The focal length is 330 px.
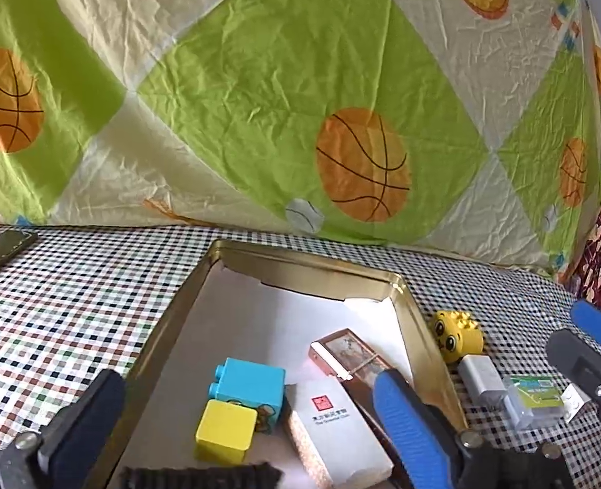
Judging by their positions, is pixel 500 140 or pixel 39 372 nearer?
pixel 39 372

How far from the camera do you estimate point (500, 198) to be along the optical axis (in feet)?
1.675

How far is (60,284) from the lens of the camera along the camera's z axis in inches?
10.55

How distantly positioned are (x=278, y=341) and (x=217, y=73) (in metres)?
0.312

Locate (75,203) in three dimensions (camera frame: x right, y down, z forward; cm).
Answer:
(-30.6, -6.7, 36.5)

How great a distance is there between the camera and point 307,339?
0.271m

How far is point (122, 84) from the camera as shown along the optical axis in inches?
13.04

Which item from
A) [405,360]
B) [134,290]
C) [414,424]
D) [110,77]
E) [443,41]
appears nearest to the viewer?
[414,424]

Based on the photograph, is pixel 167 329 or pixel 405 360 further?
pixel 405 360

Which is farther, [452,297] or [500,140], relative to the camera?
[500,140]

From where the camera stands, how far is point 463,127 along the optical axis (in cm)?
44.2

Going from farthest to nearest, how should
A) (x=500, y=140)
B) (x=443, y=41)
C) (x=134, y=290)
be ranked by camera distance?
(x=500, y=140)
(x=443, y=41)
(x=134, y=290)

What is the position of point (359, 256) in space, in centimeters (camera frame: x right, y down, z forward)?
(8.9, 1.6, 48.0)

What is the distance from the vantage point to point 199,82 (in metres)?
0.346

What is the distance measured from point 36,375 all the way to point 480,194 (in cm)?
63.7

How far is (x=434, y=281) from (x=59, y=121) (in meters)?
0.573

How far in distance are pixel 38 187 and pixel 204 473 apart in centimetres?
43.0

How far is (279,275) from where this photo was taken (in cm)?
33.1

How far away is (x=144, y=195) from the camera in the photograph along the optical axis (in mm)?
405

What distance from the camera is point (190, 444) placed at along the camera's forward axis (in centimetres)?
15.2

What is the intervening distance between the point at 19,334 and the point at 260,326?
0.721ft

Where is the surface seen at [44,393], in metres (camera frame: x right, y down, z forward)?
(-0.174, 0.100, 0.152)

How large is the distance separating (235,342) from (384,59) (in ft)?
1.297
